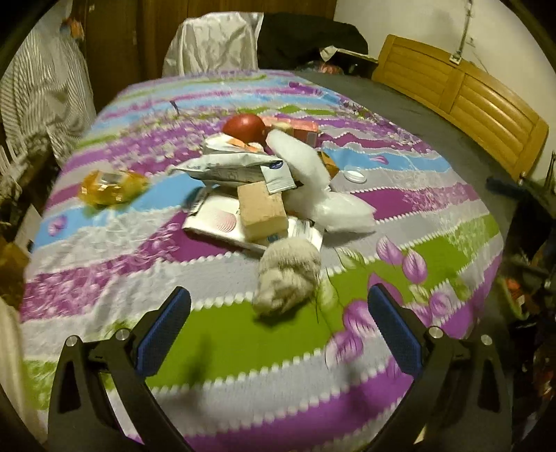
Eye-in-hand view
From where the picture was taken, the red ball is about 0.279 meters away.
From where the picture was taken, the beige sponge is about 0.169 meters away.
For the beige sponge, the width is 0.036 meters.
